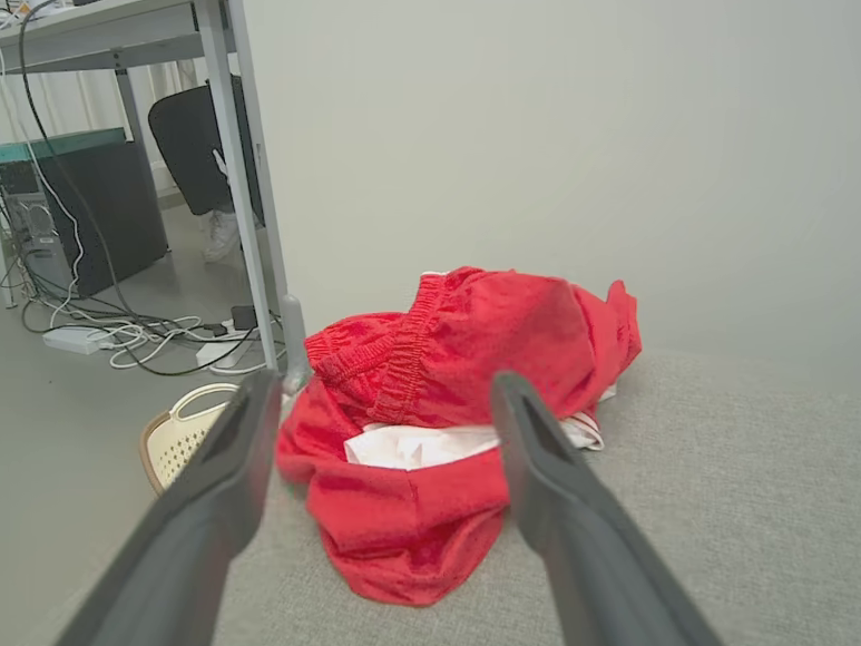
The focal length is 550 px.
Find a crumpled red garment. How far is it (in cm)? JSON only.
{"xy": [460, 333], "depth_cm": 27.7}
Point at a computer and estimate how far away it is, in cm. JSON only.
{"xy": [93, 206], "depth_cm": 175.0}
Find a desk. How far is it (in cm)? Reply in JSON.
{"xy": [69, 27], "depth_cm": 106.7}
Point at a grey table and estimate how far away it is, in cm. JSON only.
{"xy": [804, 545], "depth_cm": 24.9}
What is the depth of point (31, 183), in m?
1.600
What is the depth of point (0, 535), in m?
0.884
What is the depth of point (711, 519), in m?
0.270
